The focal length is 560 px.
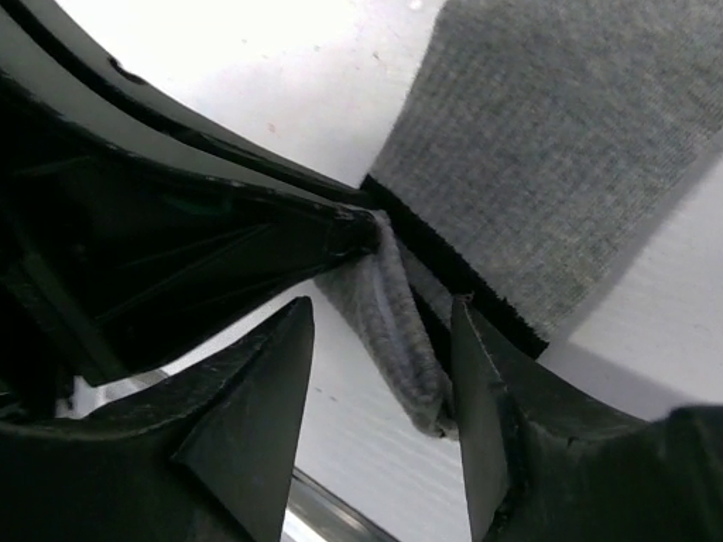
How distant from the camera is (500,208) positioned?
0.160 m

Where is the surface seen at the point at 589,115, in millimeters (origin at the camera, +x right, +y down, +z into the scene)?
(61, -42, 142)

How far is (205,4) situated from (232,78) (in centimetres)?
4.5

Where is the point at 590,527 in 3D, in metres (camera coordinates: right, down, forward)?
(0.021, 0.023, 0.050)

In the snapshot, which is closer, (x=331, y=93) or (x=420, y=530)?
(x=420, y=530)

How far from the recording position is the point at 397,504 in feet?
0.626

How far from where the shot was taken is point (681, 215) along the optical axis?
0.129 m

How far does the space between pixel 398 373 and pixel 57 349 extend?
0.085 meters

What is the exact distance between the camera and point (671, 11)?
0.127 m

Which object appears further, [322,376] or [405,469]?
[322,376]

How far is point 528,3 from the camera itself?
0.151m

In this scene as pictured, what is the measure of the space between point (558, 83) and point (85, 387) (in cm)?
14.7

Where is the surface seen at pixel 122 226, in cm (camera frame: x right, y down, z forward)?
(-5.4, -1.0, 12.8)

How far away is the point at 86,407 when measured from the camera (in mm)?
143

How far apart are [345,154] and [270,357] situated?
0.112 m

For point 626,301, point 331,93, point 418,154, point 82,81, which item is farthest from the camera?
point 331,93

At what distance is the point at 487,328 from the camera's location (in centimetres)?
12.0

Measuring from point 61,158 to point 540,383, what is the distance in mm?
98

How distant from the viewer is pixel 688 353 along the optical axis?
0.129 meters

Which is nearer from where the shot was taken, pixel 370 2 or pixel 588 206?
pixel 588 206

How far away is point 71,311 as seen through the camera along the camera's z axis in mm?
128

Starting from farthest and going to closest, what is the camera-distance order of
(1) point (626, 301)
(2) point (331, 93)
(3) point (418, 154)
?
(2) point (331, 93) → (3) point (418, 154) → (1) point (626, 301)
